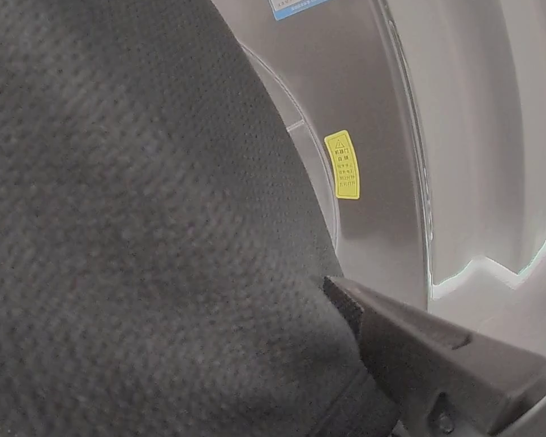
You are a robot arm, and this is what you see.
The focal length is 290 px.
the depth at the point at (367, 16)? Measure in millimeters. Roughly 167 millimeters.
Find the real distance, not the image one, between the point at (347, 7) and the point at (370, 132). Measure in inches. Roughly 3.5 inches.
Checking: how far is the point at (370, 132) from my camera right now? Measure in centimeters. Roughly 21.0 centimeters.
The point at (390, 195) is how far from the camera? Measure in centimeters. Roughly 22.8 centimeters.
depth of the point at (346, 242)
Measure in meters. Roughly 0.266 meters.
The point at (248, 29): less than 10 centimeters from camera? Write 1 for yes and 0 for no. 0
